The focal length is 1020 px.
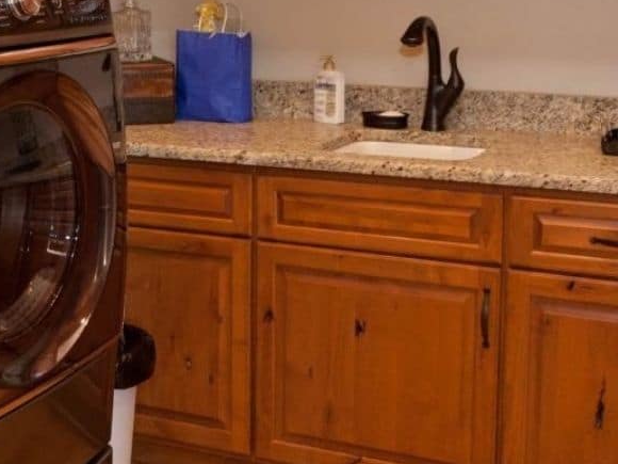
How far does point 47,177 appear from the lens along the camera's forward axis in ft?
5.55

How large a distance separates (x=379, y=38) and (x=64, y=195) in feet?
4.12

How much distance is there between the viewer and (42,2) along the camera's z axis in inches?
62.1

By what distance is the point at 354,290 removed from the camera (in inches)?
88.5

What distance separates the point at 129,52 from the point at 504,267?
4.30 feet

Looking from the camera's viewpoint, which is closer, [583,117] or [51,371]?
[51,371]

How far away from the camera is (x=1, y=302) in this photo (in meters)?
1.65

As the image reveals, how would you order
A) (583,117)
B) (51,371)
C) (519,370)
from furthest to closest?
(583,117) → (519,370) → (51,371)

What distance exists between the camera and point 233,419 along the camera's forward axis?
243 cm

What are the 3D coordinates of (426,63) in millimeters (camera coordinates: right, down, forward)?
(317, -452, 2699)

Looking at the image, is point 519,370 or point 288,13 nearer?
point 519,370

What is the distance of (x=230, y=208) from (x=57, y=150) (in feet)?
2.24

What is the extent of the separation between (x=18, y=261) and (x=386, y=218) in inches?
31.9

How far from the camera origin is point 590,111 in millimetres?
2509

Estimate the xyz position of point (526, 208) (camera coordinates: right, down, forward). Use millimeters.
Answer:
(440, -47, 2041)

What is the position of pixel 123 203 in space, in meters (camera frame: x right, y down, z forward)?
(-0.33, -0.05, 1.82)

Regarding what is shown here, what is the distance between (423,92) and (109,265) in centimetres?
118

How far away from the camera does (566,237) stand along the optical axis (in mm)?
2019

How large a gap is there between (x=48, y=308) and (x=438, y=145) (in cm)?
116

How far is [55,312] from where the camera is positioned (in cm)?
176

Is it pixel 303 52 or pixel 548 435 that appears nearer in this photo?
pixel 548 435

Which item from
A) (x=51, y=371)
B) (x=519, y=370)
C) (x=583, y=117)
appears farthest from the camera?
(x=583, y=117)

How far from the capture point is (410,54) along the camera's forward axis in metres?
2.71
